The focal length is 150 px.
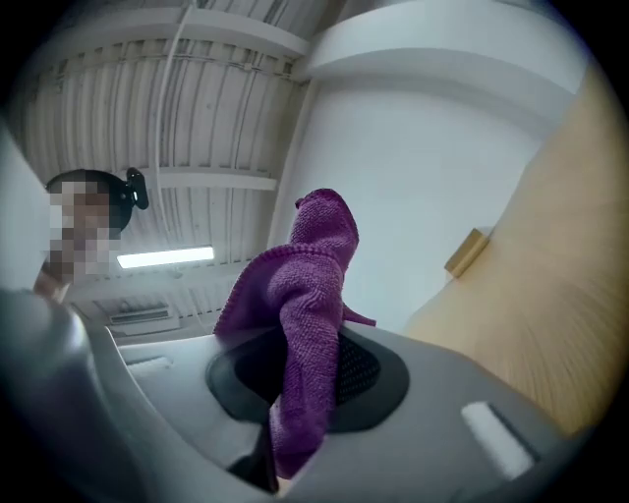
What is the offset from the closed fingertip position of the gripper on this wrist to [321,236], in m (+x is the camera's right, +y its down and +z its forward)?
(0.013, -0.060, -0.009)

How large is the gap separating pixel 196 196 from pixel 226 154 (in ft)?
2.079

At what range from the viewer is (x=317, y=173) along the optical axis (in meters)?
1.307

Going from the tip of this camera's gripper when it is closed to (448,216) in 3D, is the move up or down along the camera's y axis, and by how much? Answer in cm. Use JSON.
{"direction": "up", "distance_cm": 20.2}

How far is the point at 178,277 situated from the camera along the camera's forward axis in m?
1.512

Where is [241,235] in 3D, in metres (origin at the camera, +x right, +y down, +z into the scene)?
(-1.138, -0.172, 2.221)

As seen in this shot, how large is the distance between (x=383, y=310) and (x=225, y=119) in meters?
2.286

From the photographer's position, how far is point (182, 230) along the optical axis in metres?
1.629

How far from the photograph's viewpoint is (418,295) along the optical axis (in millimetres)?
747

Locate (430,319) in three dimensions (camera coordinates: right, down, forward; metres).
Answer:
(0.408, 0.256, 0.406)

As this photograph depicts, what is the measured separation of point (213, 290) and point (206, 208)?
1792 mm

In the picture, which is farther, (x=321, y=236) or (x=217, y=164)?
(x=217, y=164)

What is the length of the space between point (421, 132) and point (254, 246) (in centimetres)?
258.2

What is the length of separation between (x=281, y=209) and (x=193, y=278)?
1.839m

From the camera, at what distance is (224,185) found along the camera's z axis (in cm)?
139.4

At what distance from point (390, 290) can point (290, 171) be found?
60.94 inches

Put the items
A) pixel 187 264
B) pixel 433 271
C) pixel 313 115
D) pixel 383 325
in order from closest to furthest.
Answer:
pixel 433 271
pixel 383 325
pixel 313 115
pixel 187 264

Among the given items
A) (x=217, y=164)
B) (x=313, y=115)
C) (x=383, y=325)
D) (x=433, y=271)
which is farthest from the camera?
(x=217, y=164)

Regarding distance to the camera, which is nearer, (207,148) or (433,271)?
(433,271)

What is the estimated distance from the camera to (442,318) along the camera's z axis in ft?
1.075

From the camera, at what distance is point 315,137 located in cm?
124.9

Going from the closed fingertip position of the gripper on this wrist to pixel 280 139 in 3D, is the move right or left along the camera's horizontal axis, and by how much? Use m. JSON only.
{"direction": "left", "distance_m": 0.380}

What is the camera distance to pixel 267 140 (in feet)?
5.029

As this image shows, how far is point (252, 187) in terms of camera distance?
157.6cm

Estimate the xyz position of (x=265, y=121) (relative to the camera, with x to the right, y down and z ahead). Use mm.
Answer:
(-539, -1424, 1362)

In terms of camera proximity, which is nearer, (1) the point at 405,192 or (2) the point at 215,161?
(1) the point at 405,192

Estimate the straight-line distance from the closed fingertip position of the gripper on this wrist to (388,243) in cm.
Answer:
91.7
